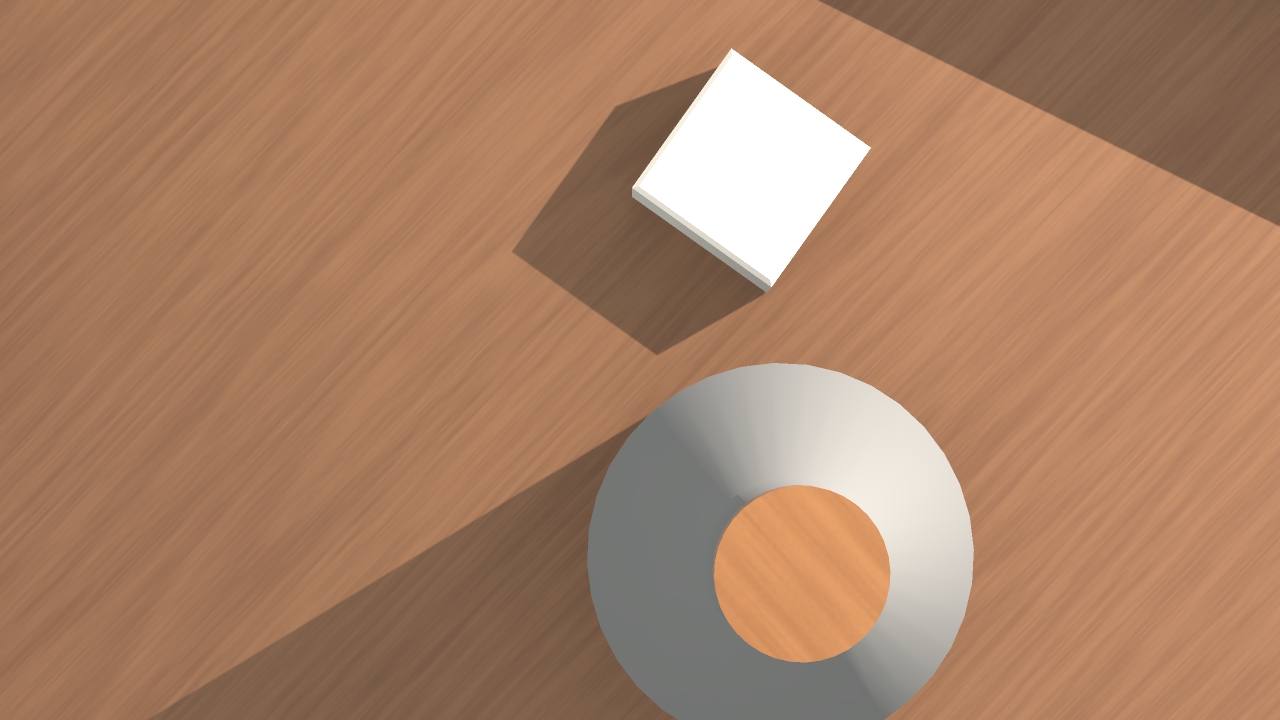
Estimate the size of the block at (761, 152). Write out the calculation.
True size: about 4.1 cm
Endpoints: (698, 242), (800, 98)
Size in the image = sqrt((800 - 698)^2 + (242 - 98)^2) = 176 px
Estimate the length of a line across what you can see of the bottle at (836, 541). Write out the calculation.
True size: about 7.5 cm
Endpoints: (588, 541), (972, 541)
Size in the image = 972 - 588 = 384 px
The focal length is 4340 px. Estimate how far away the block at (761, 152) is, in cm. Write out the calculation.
Distance from the camera = focal length * true size / size in the image = 4340 * 4.1 / 176 = 101.1 cm
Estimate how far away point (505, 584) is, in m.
1.039
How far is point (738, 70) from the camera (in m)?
1.002
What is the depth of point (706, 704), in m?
0.838
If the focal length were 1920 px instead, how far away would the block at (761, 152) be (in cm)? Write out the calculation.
Distance from the camera = focal length * true size / size in the image = 1920 * 4.1 / 176 = 44.7 cm
